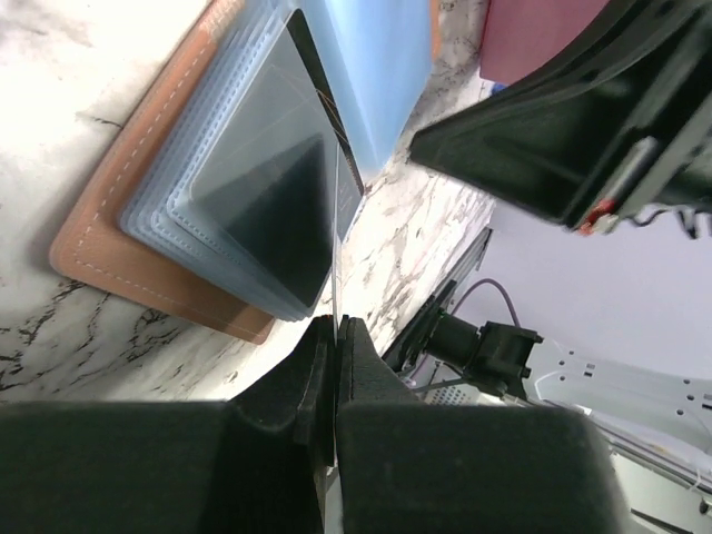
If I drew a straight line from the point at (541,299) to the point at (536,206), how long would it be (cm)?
67.7 cm
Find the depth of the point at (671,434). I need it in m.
0.426 m
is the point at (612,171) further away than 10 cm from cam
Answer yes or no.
yes
